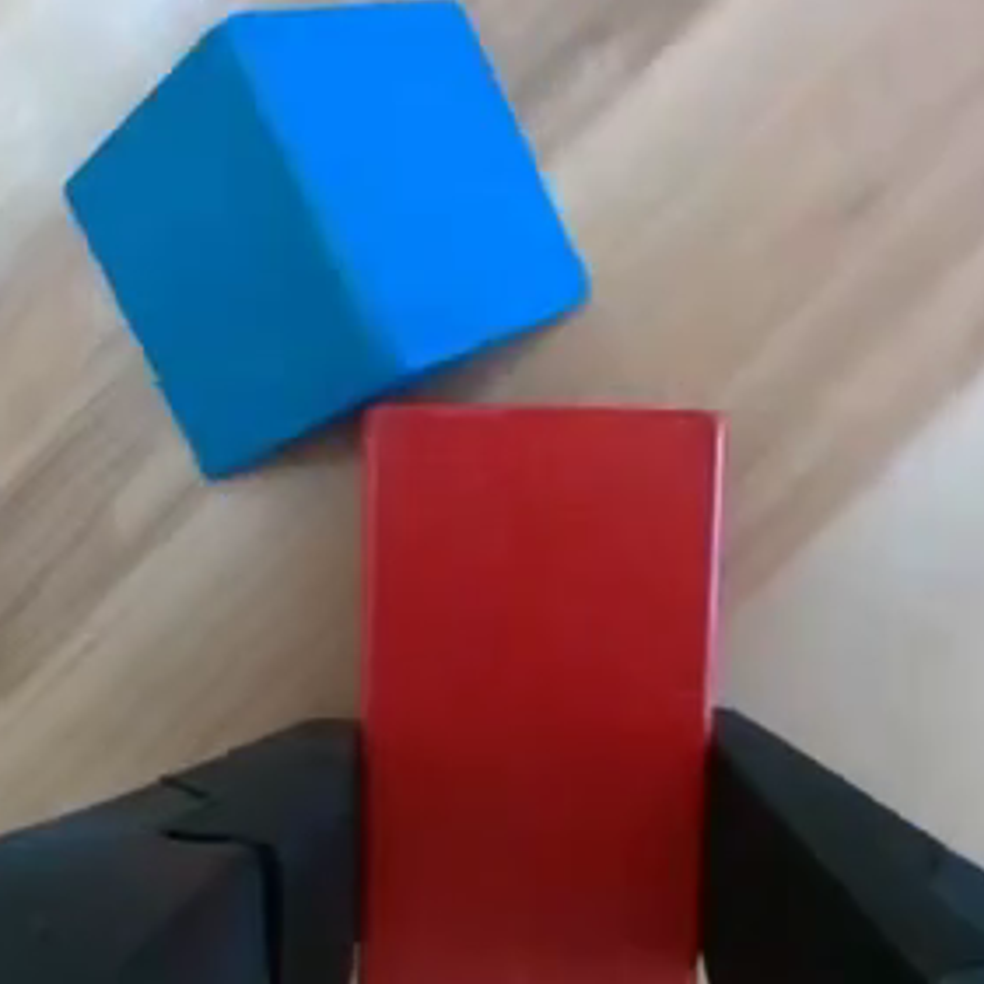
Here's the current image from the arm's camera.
What does the blue cube at (323, 232) measure across? (in meters) Leave out the unit.

0.038

Checking: how far is the red bar block at (541, 635) from my camera right now? (in meters) Leave out the unit.

0.094

what is distance of the blue cube at (323, 232) to the camera
(in meters) Leave out the unit.

0.086

